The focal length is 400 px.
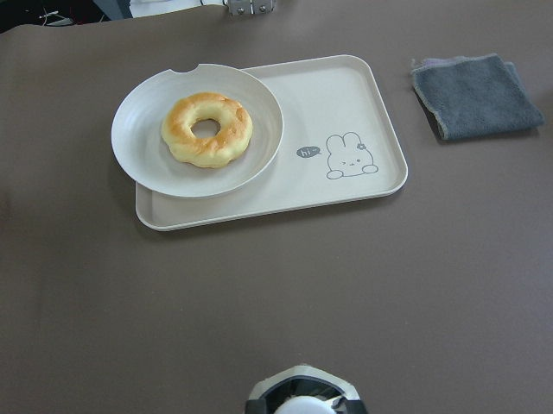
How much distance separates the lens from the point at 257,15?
607 millimetres

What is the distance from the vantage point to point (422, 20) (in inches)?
23.07

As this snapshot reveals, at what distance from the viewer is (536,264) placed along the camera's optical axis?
0.41 metres

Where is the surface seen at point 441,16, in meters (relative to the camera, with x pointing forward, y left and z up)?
(0.588, -0.242, 0.283)

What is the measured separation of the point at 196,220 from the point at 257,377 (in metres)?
0.17

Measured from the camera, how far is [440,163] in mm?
467

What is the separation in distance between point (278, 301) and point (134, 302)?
145 millimetres

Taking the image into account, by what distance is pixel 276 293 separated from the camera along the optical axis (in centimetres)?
40.2

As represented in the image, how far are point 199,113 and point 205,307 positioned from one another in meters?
0.23

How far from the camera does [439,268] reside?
0.41m

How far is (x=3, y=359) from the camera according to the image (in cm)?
38.3

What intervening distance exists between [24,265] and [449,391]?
44.1 centimetres

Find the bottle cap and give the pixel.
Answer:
(302, 404)

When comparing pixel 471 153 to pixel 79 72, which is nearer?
pixel 471 153

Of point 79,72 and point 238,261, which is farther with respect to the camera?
point 79,72

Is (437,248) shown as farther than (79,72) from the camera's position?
No

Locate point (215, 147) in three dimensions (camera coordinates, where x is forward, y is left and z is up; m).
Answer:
(0.450, 0.069, 0.069)

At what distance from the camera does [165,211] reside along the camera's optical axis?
44.9 cm
